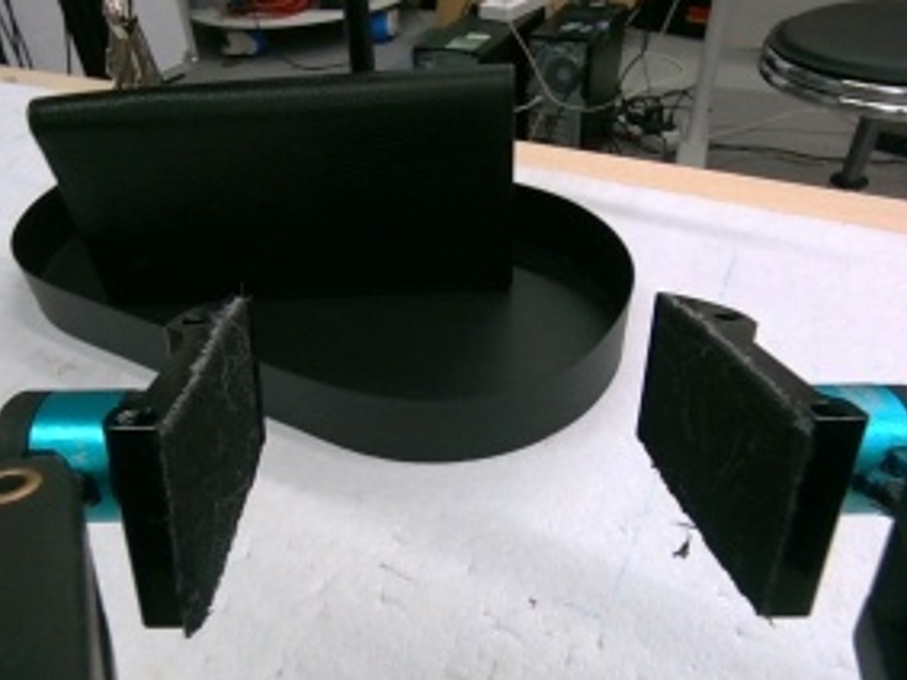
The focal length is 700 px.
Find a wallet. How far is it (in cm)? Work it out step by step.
Location: (318, 184)
Opposite edges: (62, 195), (510, 177)
Size in the image = √((510 − 62)² + (195 − 177)²) = 448 px
True size ≈ 18.3 cm
Depth = focal length × true size / size in the image = 700 × 18.3 / 448 = 28.6 cm
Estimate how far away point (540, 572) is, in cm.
20.4
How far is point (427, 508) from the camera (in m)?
0.225
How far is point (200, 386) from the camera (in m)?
0.090
